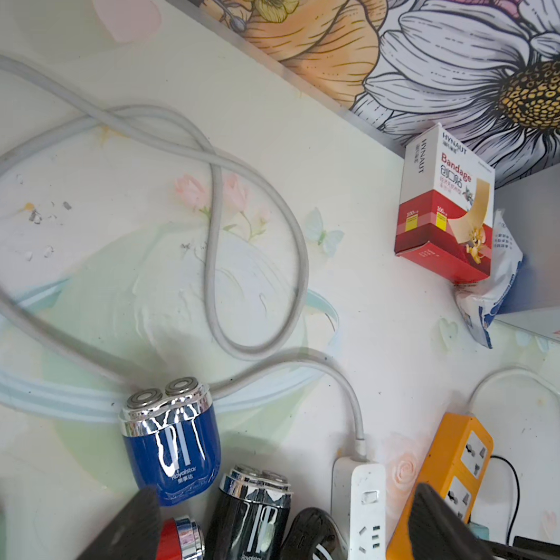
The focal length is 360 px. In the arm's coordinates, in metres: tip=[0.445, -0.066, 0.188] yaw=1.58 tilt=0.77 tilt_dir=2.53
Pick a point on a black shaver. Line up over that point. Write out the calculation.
Black shaver: at (248, 537)
Spot straight below the gripper: (177, 424)
Offset right in the image: about 0.051 m
Offset up in the image: about -0.075 m
Image right, in the arm's axes = (cos(yaw), sin(yaw)) = (cos(1.58), sin(1.58)) = (-0.009, 1.000)
Image up, in the arm's axes = (-sin(yaw), cos(yaw)) = (-1.000, -0.009)
Move = offset right * image right + offset up * image up = 0.051 * (-0.009, 1.000) + (-0.075) * (-1.000, -0.009) = (0.075, 0.052) m
Goal = tip + move = (0.445, -0.066) + (0.075, 0.052) = (0.520, -0.014) m
Length of the move = sqrt(0.075^2 + 0.052^2) = 0.091 m
Lined up to begin with (within 0.02 m)? 0.091 >= 0.02, so no
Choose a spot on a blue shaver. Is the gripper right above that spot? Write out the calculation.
Blue shaver: at (171, 443)
Spot straight below the gripper: (177, 424)
Offset right in the image: about -0.002 m
Offset up in the image: about -0.012 m
Image right, in the arm's axes = (cos(yaw), sin(yaw)) = (cos(1.58), sin(1.58)) = (-0.009, 1.000)
Image up, in the arm's axes = (-sin(yaw), cos(yaw)) = (-1.000, -0.009)
Move = offset right * image right + offset up * image up = -0.002 * (-0.009, 1.000) + (-0.012) * (-1.000, -0.009) = (0.012, -0.002) m
Goal = tip + move = (0.445, -0.066) + (0.012, -0.002) = (0.457, -0.068) m
Length of the move = sqrt(0.012^2 + (-0.002)^2) = 0.012 m
Lined up (within 0.02 m)? 0.012 < 0.02, so yes
